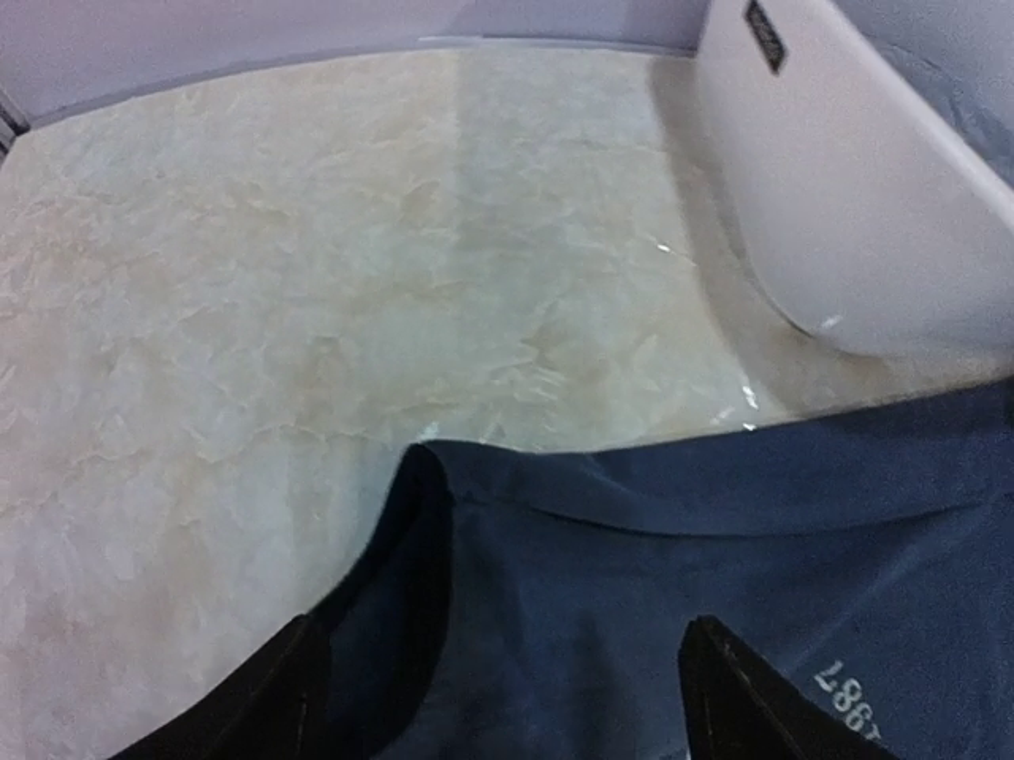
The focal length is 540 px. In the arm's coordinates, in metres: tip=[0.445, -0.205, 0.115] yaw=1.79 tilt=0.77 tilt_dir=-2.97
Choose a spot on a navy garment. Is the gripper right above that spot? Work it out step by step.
Navy garment: pixel (518, 600)
Going straight down, the gripper lands at: (490, 602)
Error right in the image ≈ 0.010 m
Error up in the image ≈ 0.001 m
Image right, in the arm's axes = (cos(yaw), sin(yaw)) = (cos(1.79), sin(1.79)) = (-0.217, 0.976)
Image up, in the arm's axes = (-sin(yaw), cos(yaw)) = (-0.976, -0.217)
Move = error right × image right + error up × image up = 0.010 × (-0.217, 0.976) + 0.001 × (-0.976, -0.217) = (-0.003, 0.010) m
Goal = tip + move = (0.445, -0.205) + (-0.003, 0.010) = (0.442, -0.195) m
Length of the move = √((-0.003)² + 0.010²) = 0.010 m
Lined up (within 0.02 m)? 0.010 < 0.02, so yes
